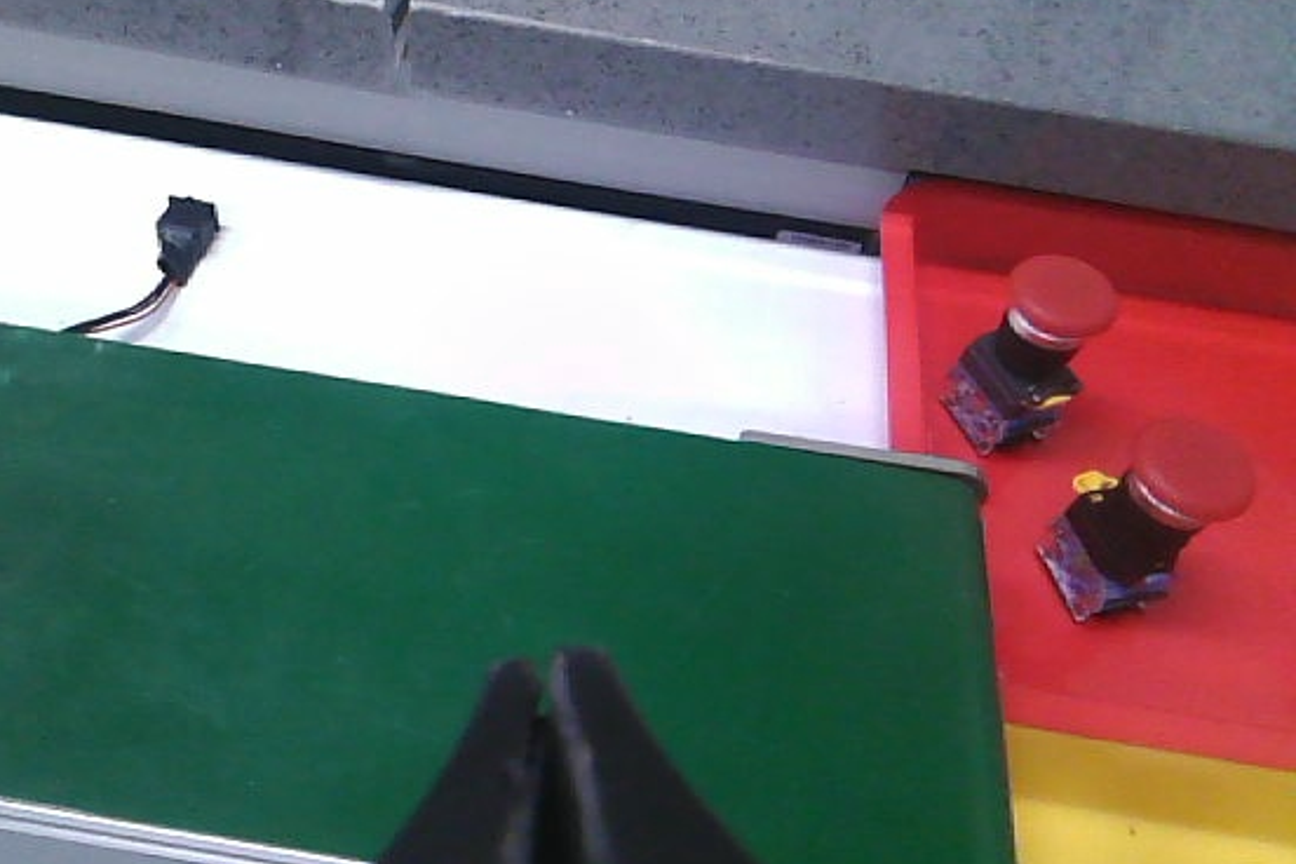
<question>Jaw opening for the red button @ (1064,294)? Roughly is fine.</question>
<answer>The red button @ (1064,294) has a width of 35 mm.</answer>
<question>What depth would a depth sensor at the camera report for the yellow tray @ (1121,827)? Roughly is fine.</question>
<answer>Along the camera's viewing axis, the yellow tray @ (1121,827) is 368 mm out.</answer>
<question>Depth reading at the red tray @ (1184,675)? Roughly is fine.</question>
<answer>The z-distance from the camera to the red tray @ (1184,675) is 400 mm.</answer>
